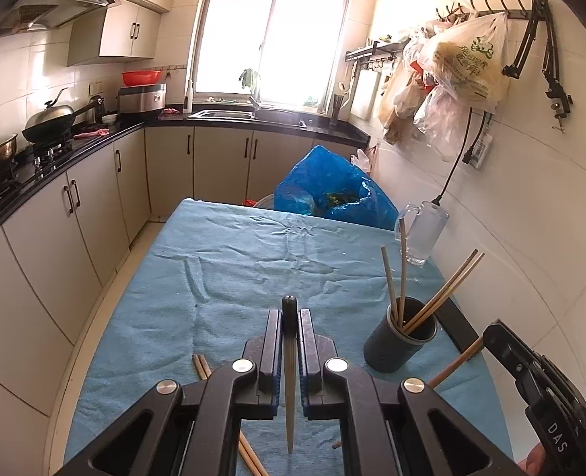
Q1. Give the 3D distance separating the surface at 397,195 and the surface at 335,109.
A1. 1.07 meters

Q2. Looking at this photo, what's the depth of the surface at 478,343?
A2. 0.13 meters

Q3. Given the surface at 459,386 and the surface at 196,138, return the one farther from the camera.
A3. the surface at 196,138

Q4. Tell me the distance between the camera and the surface at 335,109.
A4. 1.73 meters

Q5. When you look at this picture and think about how far things are from the camera, which would you say is nearer, the surface at 397,195 or the surface at 200,108?
A5. the surface at 397,195

Q6. In the actual world, the surface at 200,108 is how far from the surface at 459,386?
A6. 2.14 meters

